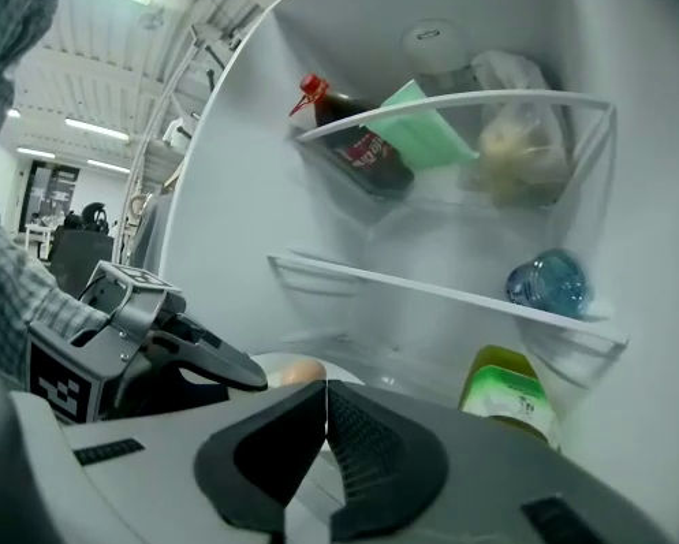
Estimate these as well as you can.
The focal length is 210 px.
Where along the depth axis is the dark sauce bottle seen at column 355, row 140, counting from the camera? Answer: 0.303 m
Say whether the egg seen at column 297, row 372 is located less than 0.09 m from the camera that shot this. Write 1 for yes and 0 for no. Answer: 0
